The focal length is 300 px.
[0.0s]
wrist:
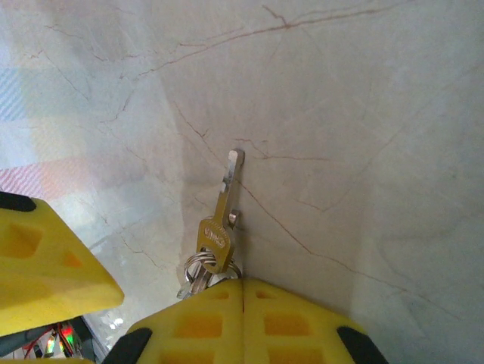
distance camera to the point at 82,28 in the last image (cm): 12.5
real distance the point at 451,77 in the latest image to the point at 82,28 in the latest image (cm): 13.7
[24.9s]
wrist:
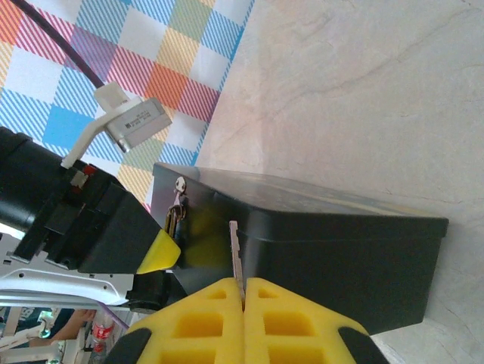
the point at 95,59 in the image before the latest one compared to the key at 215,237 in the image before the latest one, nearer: key at 215,237 in the image before the latest one
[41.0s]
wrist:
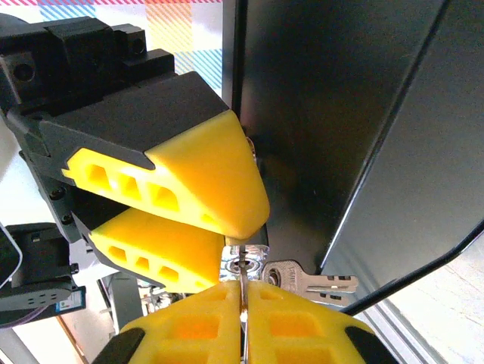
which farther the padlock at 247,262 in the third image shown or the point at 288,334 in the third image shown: padlock at 247,262 in the third image shown
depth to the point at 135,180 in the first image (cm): 12.8
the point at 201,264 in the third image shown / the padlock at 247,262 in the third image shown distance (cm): 2.5
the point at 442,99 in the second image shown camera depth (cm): 27.0
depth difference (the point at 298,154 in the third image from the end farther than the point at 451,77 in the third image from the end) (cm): 2.3
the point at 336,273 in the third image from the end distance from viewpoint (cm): 6.9
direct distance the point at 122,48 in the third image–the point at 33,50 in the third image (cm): 3.4
